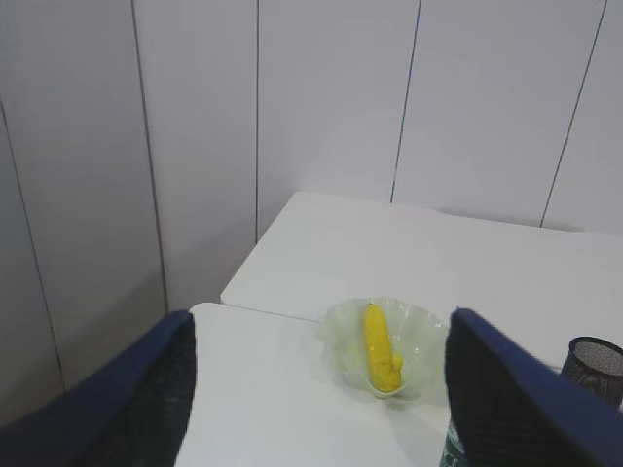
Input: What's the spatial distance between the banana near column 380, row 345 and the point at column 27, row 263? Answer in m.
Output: 0.871
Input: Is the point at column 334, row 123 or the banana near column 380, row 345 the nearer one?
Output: banana near column 380, row 345
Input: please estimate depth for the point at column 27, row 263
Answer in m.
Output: 1.133
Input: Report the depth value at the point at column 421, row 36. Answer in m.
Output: 1.169
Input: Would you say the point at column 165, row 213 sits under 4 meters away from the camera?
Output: yep
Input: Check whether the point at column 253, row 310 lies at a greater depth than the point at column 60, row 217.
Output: nope
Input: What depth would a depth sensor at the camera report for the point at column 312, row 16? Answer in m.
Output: 1.199
